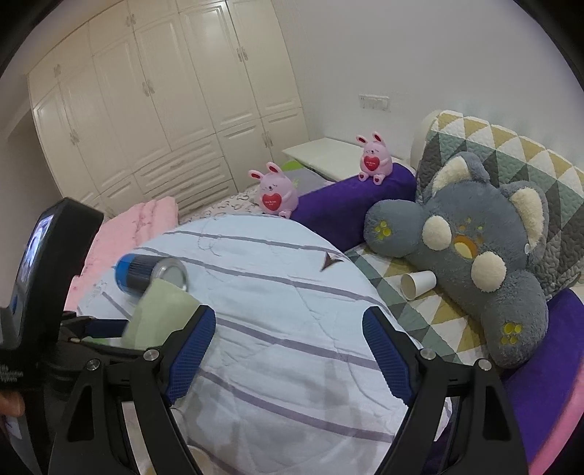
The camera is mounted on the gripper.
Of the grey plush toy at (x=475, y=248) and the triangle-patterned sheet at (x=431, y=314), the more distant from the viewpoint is the triangle-patterned sheet.
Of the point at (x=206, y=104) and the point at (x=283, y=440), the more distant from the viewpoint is the point at (x=206, y=104).
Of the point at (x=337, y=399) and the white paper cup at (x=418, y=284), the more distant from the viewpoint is the white paper cup at (x=418, y=284).
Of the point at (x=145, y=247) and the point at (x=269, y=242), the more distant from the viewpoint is the point at (x=145, y=247).
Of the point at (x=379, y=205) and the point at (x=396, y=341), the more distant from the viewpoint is the point at (x=379, y=205).
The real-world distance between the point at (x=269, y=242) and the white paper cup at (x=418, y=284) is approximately 0.42m.
